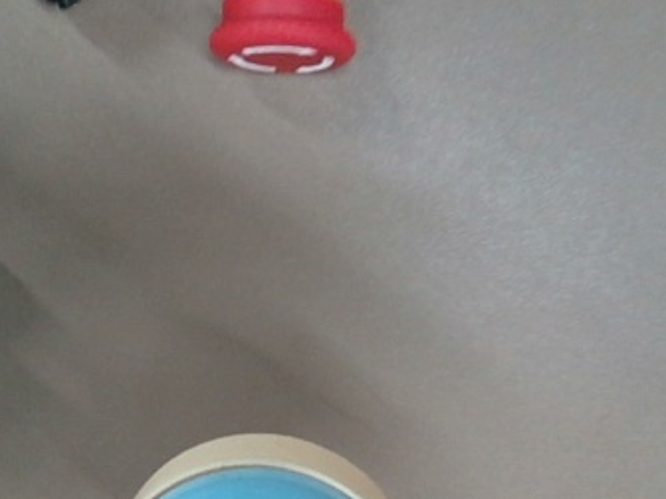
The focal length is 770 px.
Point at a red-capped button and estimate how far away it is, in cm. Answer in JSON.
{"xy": [278, 28], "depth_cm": 18.8}
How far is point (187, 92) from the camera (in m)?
0.221
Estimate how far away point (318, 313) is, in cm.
23.0
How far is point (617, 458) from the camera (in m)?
0.235
